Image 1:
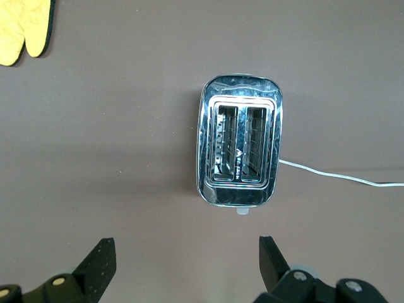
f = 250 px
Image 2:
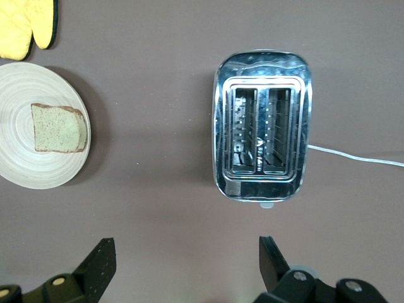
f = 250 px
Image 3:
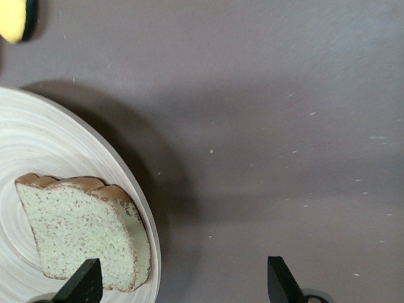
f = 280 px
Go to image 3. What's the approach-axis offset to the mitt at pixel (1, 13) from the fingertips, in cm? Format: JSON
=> {"value_cm": 11.1}
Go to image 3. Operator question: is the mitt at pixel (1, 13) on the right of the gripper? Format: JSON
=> {"value": false}
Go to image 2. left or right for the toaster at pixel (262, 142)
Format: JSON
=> {"value": "right"}
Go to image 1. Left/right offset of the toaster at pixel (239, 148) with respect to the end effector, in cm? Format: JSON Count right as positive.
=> {"right_cm": 8.1}
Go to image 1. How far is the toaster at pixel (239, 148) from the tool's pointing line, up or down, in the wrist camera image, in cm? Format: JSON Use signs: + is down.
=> {"down_cm": -3.3}
